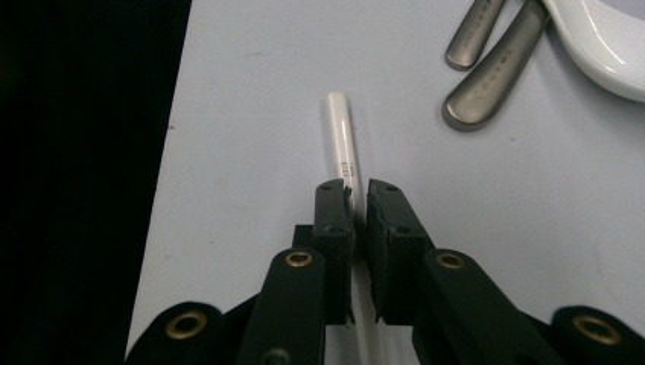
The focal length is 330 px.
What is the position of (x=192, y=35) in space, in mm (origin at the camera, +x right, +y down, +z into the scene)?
(-54, -61, 137)

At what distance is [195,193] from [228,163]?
0.015m

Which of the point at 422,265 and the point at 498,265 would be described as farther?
the point at 498,265

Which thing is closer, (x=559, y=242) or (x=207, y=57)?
(x=559, y=242)

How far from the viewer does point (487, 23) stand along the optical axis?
13.7 cm

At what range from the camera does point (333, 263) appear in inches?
2.78

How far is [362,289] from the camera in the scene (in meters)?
0.086

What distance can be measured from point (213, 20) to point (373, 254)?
121mm

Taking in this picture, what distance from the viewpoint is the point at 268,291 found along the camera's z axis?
58 millimetres

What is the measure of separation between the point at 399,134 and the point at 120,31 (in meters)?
0.194

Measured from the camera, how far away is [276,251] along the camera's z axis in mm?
105

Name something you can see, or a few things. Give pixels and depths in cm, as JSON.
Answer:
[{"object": "white chopstick", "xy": [339, 128], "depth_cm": 12.1}]

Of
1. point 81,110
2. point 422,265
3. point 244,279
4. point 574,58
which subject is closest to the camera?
point 422,265

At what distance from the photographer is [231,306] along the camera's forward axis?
0.099 meters

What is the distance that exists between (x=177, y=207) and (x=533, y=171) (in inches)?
4.89

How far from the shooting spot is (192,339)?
5.1 cm

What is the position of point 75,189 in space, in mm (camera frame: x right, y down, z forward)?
(-128, 4, 170)

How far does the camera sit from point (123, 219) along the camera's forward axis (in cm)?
17.3
